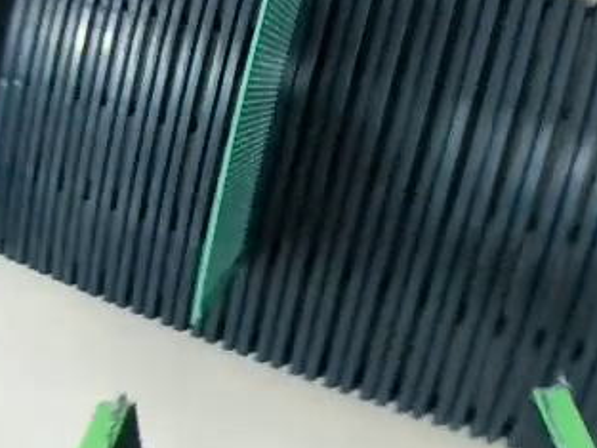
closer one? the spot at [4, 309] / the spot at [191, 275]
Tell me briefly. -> The spot at [191, 275] is in front.
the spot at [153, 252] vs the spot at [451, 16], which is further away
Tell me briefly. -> The spot at [153, 252] is the more distant one.
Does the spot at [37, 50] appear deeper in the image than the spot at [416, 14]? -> Yes
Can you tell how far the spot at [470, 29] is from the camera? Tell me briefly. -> About 24.2cm from the camera.
